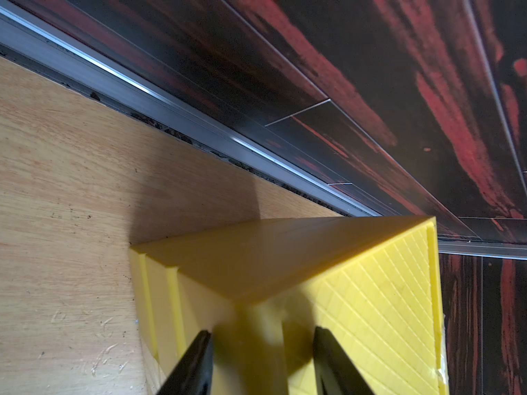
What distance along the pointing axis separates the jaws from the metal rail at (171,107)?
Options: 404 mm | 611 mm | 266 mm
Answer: 266 mm
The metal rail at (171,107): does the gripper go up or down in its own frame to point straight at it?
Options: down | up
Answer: up
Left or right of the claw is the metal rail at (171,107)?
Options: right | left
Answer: left
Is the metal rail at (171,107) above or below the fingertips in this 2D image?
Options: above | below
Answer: above
